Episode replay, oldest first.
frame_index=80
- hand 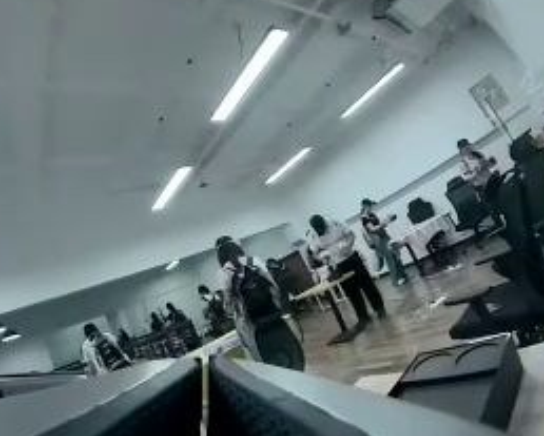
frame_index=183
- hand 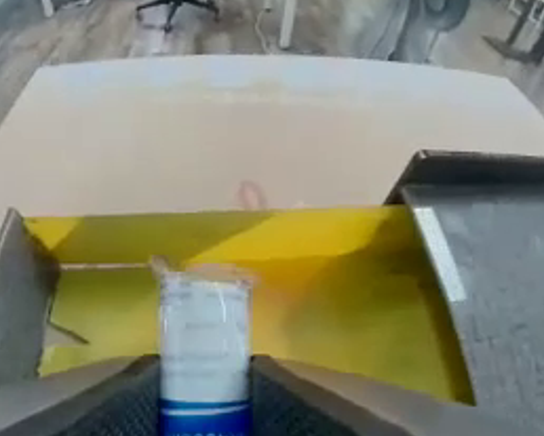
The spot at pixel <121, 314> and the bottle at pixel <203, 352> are 8 cm apart.
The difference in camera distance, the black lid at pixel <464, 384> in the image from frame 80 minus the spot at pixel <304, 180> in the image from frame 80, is -617 cm.
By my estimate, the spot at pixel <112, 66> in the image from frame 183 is 29 cm from the camera.
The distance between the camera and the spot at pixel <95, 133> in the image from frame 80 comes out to 359 cm.
